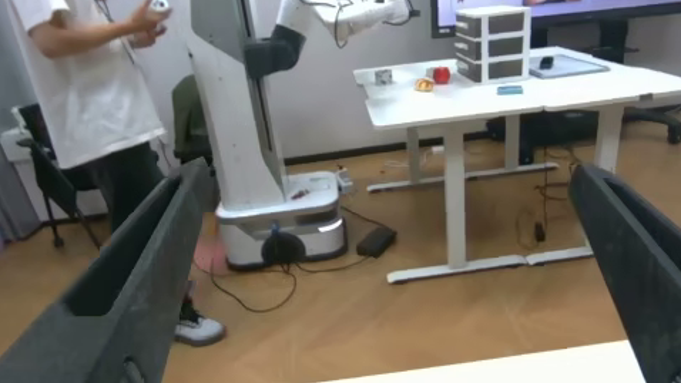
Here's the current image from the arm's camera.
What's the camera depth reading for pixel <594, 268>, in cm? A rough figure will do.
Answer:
185
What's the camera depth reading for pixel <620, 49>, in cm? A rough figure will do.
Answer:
295
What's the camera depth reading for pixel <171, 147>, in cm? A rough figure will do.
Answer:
326
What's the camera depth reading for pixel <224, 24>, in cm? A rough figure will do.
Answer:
179
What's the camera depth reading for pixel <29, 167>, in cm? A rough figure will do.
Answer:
285
